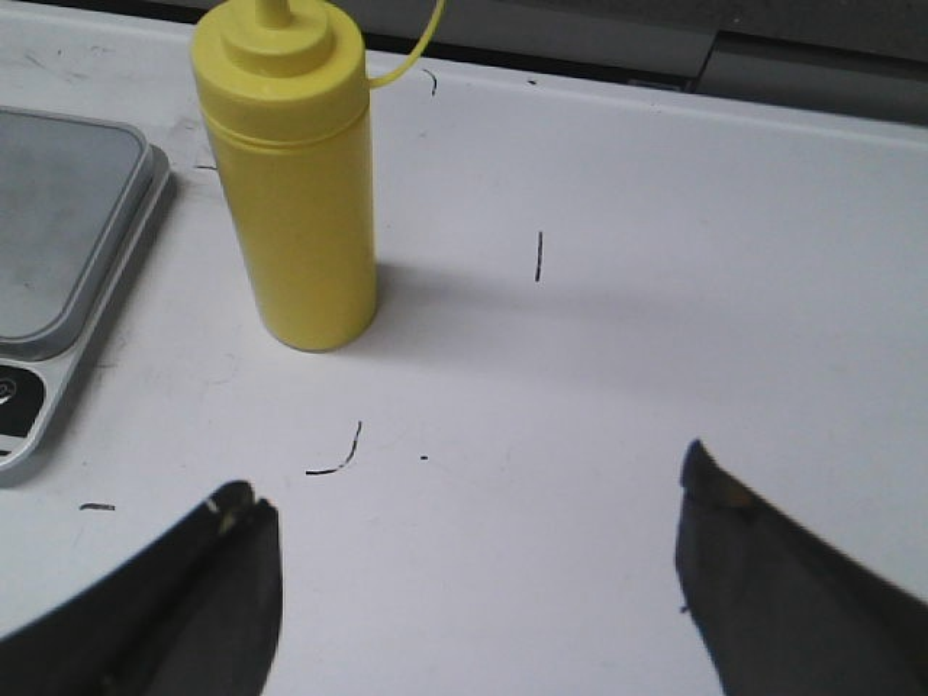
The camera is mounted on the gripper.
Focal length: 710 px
Input: How far ahead of the fingertips is the scale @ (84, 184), measured along the gripper's pointing direction? Round it.
Output: 28 cm
Input: Should the end effector go left or right so it's aligned with the bottle?
Output: Left
Input: In image space from the wrist cam, does the gripper go up or down toward the bottle?
Output: Up
Input: how far in front of the tool tip is the bottle, along the approach
Round it.
Output: 16 cm
Input: need to line the fingers up with the scale, which way, left or right?
Output: Left
Input: camera view, up or down, to get the fingers pointed at the scale
Output: Up
